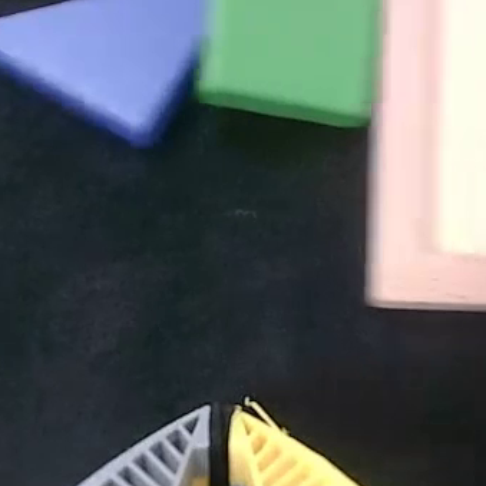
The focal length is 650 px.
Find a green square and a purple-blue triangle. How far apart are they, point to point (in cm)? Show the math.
Green square: pixel (290, 53), depth ≈ 13.6 cm
Purple-blue triangle: pixel (98, 53), depth ≈ 13.8 cm
Gap across the image ≈ 4.0 cm
Depth gap = 13.8 - 13.6 = 0.2 cm
Straight-line distance = √(gap across the image² + depth gap²) = √(4.0² + 0.2²) = 4.0 cm
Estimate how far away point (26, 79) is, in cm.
14.1
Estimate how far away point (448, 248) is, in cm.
13.7
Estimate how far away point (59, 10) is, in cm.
13.9
